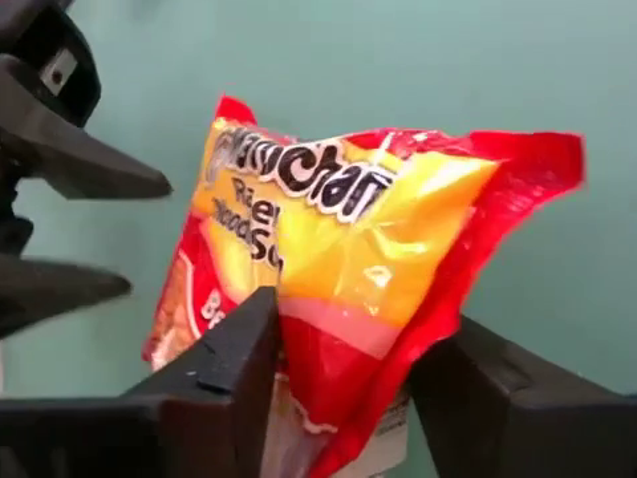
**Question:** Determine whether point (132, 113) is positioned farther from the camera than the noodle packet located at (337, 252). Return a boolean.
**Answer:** true

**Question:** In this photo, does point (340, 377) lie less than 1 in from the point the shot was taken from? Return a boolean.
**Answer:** false

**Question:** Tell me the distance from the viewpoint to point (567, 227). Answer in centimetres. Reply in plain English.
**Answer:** Point (567, 227) sits 11.5 cm from the camera.

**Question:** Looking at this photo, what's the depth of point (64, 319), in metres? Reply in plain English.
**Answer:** Relative to the camera, point (64, 319) sits at a depth of 0.270 m.

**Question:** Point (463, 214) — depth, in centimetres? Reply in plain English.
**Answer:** Point (463, 214) is at a depth of 7.3 cm.

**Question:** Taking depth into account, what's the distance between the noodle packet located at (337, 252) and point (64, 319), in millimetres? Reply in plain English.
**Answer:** As the crow flies, the noodle packet located at (337, 252) to point (64, 319) is 254 mm.

